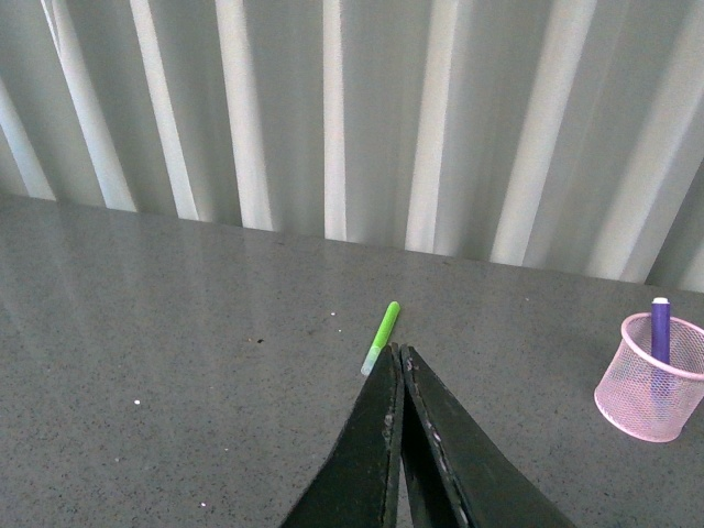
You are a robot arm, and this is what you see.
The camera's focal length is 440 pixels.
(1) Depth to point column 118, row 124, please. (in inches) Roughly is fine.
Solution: 30
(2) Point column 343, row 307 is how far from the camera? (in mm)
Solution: 598
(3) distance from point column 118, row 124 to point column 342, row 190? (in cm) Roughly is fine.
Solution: 42
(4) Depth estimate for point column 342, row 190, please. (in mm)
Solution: 700
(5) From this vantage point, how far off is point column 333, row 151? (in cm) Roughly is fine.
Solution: 67
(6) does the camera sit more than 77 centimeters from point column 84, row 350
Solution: Nope
